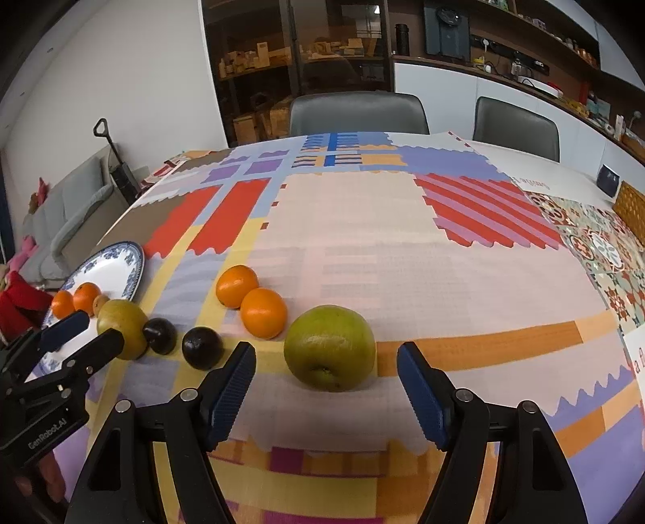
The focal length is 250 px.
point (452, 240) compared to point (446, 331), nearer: point (446, 331)
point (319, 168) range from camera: 37 centimeters
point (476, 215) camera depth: 25 centimeters
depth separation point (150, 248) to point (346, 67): 62 centimeters
